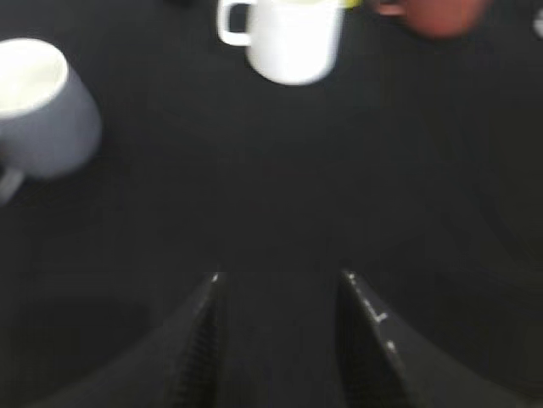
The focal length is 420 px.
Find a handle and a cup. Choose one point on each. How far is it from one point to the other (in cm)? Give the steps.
Handle: at (232, 38), depth ≈ 42.2 cm
Cup: at (49, 115), depth ≈ 30.2 cm
Gap across the image ≈ 15.5 cm
Depth gap = 42.2 - 30.2 = 12.0 cm
Straight-line distance = sqrt(gap across the image^2 + depth gap^2) = sqrt(15.5^2 + 12.0^2) = 19.6 cm
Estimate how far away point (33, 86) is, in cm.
32.6
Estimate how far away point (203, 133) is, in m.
0.387
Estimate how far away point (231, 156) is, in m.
0.373
